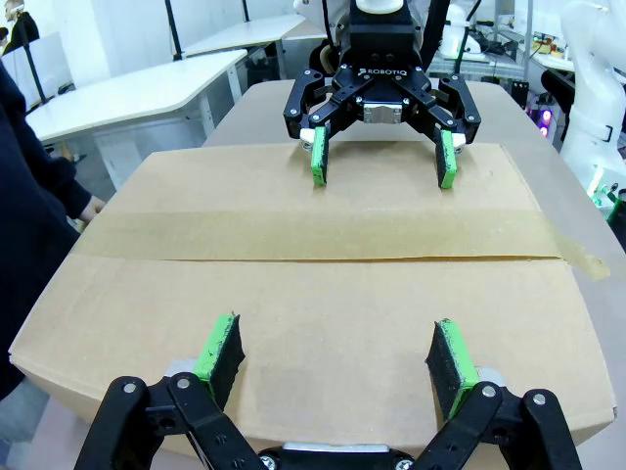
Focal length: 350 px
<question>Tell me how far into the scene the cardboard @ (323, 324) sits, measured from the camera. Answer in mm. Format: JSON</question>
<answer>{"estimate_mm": 161}</answer>
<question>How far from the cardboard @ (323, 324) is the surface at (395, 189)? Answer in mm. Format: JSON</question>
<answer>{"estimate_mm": 125}</answer>
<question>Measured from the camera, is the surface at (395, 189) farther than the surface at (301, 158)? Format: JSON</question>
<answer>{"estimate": false}</answer>
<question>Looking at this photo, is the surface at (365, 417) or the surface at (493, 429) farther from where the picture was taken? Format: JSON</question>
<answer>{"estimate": "surface at (365, 417)"}</answer>
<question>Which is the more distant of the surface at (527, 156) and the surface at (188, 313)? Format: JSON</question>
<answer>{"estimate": "surface at (527, 156)"}</answer>
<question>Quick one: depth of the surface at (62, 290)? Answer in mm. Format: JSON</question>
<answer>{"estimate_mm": 195}</answer>
